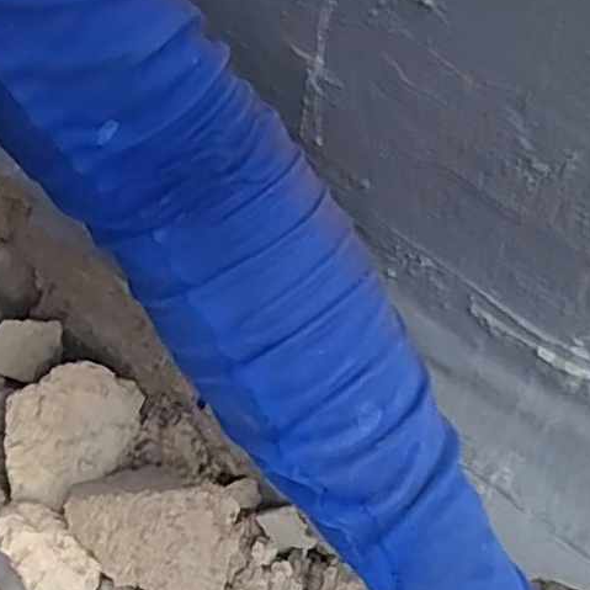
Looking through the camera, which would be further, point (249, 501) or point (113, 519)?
point (249, 501)

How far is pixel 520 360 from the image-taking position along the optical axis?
319 millimetres

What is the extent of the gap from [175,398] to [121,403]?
41mm

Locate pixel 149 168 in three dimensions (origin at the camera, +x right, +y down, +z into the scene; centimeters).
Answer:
(-4.9, -4.2, 25.6)

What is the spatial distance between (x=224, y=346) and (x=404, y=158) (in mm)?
98

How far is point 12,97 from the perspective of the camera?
22.4 cm

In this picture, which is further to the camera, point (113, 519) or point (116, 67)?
point (113, 519)

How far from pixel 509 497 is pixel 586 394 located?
2.44 inches

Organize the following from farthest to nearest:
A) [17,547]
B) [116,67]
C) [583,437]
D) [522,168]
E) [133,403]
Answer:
1. [133,403]
2. [17,547]
3. [583,437]
4. [522,168]
5. [116,67]

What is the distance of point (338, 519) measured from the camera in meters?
0.274

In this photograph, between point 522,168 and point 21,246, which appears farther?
point 21,246

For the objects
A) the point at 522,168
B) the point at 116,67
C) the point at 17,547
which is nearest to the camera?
the point at 116,67

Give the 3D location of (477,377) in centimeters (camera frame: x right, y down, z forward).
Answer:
(7.9, 3.6, 33.8)

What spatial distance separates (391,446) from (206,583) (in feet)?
0.804

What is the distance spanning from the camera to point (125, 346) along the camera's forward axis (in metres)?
0.536

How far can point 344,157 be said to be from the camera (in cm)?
31.3

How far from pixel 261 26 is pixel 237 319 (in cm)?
11.5

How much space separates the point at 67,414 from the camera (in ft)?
1.643

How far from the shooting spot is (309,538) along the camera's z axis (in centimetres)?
50.8

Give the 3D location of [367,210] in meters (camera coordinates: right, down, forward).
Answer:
(0.030, -0.035, 0.324)

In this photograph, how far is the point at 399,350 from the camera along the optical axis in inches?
11.13

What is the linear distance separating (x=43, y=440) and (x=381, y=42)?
1.133ft

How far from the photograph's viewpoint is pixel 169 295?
279 millimetres
